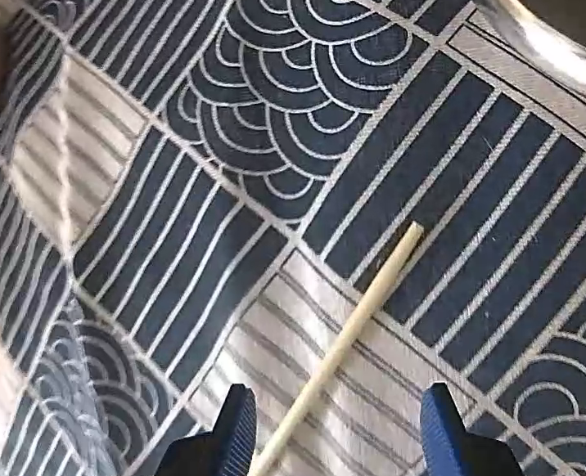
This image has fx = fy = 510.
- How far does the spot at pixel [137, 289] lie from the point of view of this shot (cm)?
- 18.3cm.
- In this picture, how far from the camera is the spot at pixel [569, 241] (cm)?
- 11.9cm.
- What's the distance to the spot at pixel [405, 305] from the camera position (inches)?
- 5.5in.
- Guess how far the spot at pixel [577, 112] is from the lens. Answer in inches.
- 4.7in.
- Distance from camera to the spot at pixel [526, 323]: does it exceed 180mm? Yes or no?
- No.
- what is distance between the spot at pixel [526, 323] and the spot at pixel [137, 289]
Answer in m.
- 0.135m.
